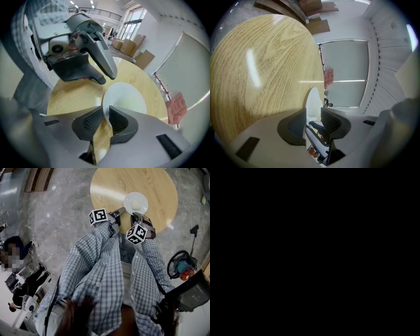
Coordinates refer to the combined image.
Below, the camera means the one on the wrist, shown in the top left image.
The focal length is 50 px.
Quick one: the point at (60, 96) or the point at (122, 56), which is farther out from the camera? Answer in a sentence. Between the point at (122, 56) and the point at (60, 96), the object deeper in the scene is the point at (122, 56).
Looking at this photo, what's the depth of the point at (80, 88)? Answer in a sentence. The point at (80, 88) is at a depth of 12.0 cm.
Checking: how far is the table at pixel (75, 93) from my camera right now? Answer in a sentence. The table at pixel (75, 93) is at a depth of 10.9 cm.
Work out how much farther the point at (86, 88) lies from the camera than the point at (64, 106) does. Answer in a sentence. The depth of the point at (86, 88) exceeds that of the point at (64, 106) by 4.1 cm.
Which one is less deep in the scene, the point at (115, 49) or the point at (62, 88)? Answer in a sentence. Measured from the camera, the closer of the point at (115, 49) and the point at (62, 88) is the point at (62, 88).
What is the direct line distance between the table at pixel (75, 93) and the point at (115, 49)? Answer in a sentence. The 3D distance between the table at pixel (75, 93) and the point at (115, 49) comes to 272.7 cm.
Determine the distance from the point at (122, 56) to the point at (60, 96). Answer in a sentence. The segment joining the point at (122, 56) and the point at (60, 96) has a length of 241.1 cm.
